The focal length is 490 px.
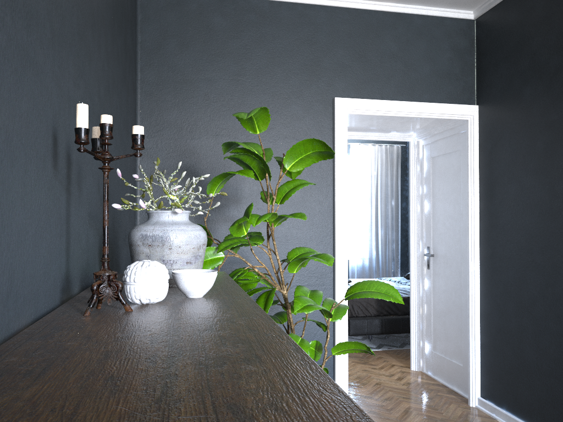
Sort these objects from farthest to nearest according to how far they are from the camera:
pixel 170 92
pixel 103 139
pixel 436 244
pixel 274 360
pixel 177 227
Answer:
pixel 436 244
pixel 170 92
pixel 177 227
pixel 103 139
pixel 274 360

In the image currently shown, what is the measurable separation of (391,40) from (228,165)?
5.04ft

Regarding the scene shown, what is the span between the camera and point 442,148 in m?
4.25

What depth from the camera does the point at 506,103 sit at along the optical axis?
338 centimetres

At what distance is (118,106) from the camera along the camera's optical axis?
2.31 m

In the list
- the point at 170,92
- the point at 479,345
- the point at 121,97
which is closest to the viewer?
the point at 121,97

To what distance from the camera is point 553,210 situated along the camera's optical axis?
2951 mm

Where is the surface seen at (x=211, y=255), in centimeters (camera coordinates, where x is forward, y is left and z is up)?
(224, 32, -17)

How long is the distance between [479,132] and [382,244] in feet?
16.0

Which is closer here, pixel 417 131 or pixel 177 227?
pixel 177 227

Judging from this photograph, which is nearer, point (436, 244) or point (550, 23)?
point (550, 23)

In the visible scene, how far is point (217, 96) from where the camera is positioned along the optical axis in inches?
131

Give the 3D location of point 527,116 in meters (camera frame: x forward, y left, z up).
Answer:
(3.17, -1.60, 0.66)

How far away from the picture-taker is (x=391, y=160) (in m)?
8.51

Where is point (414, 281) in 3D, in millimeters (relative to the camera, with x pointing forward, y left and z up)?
(4607, -1255, -594)

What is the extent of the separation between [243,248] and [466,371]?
2078mm

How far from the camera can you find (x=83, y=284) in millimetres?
1499

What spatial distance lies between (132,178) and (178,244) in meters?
1.71

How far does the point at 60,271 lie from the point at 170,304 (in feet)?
0.98

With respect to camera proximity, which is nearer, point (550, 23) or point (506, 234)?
point (550, 23)

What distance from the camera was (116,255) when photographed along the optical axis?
2253 mm

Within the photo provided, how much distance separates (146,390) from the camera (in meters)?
0.54

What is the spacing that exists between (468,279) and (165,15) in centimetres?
289
